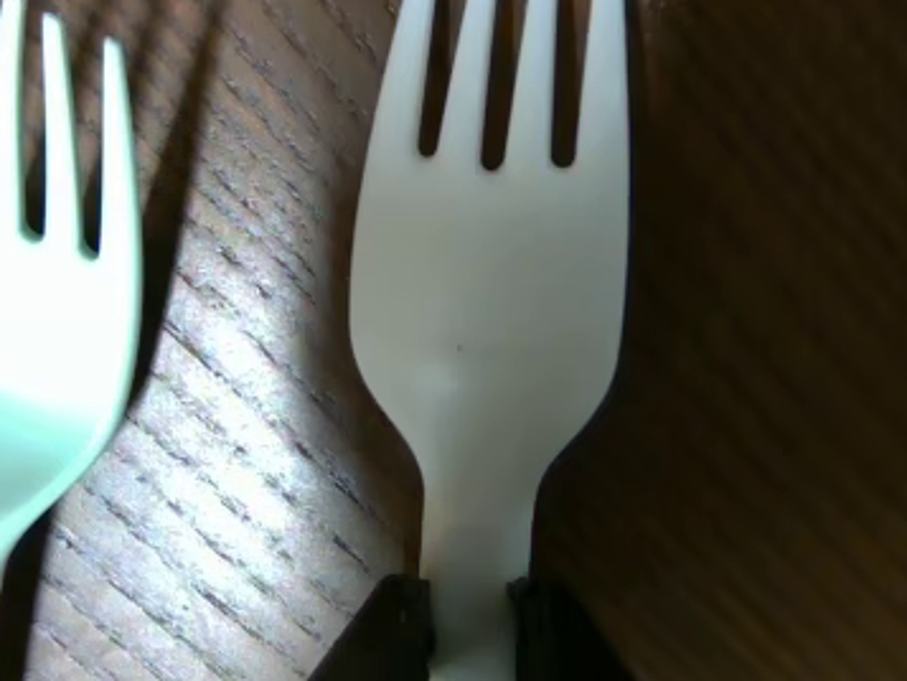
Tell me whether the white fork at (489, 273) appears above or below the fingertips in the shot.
above
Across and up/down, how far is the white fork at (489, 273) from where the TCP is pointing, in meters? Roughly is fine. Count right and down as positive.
[0.00, -0.04]
